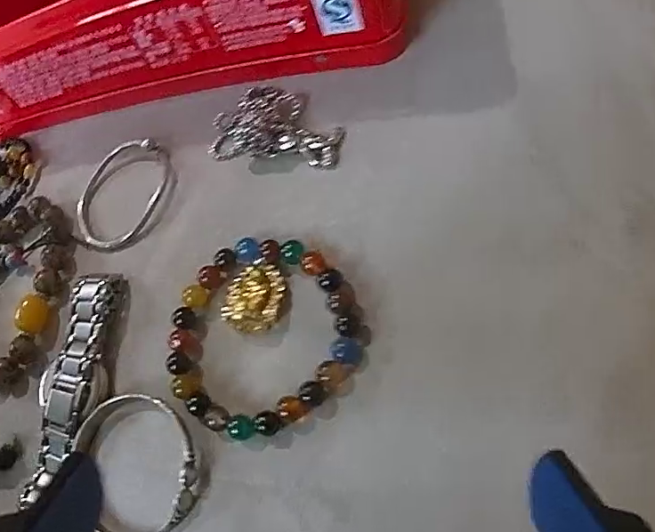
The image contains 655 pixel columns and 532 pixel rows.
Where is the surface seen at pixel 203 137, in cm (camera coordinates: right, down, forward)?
(-5.1, -5.4, 21.9)

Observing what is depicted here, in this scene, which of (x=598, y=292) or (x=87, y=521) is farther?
(x=598, y=292)

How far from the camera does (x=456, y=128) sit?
0.190 metres

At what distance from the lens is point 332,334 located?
0.543ft

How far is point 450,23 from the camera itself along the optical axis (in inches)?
8.52

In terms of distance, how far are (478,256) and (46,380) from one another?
15.9 centimetres

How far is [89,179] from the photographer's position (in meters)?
0.226

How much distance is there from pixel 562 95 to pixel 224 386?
0.159 m

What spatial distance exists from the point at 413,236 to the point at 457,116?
5.3cm

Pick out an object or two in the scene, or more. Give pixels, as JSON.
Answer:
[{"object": "silver bangle", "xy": [147, 466]}, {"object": "multicoloured bead bracelet", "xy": [267, 338]}]

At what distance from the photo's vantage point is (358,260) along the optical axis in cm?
17.5

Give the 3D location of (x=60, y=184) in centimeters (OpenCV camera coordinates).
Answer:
(-12.3, -4.0, 23.2)

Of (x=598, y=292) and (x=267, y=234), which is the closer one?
(x=598, y=292)

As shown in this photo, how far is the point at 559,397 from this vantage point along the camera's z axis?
14.0 centimetres

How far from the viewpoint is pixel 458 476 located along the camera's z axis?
13.8cm

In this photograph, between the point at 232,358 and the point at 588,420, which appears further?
the point at 232,358

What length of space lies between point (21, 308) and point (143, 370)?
2.45 inches

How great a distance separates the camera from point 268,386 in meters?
0.163
